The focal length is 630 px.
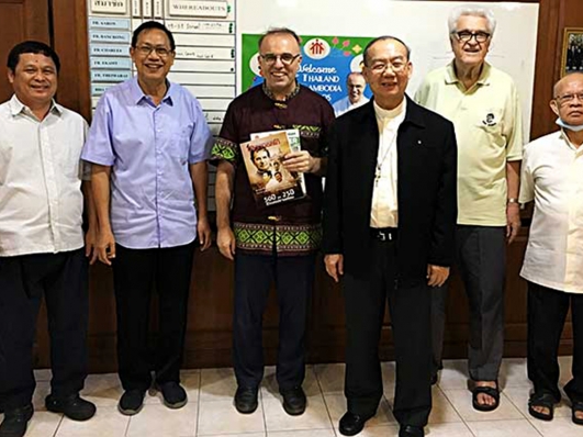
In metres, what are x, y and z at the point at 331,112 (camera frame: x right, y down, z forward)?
(0.17, -0.45, 2.71)

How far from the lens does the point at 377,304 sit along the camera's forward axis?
255cm

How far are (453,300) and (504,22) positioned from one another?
143 centimetres

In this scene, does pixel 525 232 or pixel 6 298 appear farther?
pixel 525 232

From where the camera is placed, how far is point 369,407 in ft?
8.77

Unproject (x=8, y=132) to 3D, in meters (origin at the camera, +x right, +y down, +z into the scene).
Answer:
(-1.09, -0.33, 2.46)

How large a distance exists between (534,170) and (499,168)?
0.48ft

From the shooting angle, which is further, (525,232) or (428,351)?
(525,232)

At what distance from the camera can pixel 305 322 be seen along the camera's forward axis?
112 inches

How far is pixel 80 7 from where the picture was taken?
2886 millimetres

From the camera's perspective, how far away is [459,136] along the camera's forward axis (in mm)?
2766

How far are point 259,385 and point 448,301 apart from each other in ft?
3.57

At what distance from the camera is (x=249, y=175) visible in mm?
2639

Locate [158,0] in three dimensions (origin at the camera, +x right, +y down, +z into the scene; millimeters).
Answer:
(-610, -1002, 2924)

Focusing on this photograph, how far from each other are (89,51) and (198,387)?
166 centimetres

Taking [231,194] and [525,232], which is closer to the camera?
[231,194]

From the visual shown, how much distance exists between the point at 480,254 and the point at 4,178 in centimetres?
202

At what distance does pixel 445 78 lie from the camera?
2.81 metres

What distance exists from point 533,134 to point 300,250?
1438mm

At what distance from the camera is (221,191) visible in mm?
2725

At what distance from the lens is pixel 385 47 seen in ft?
7.59
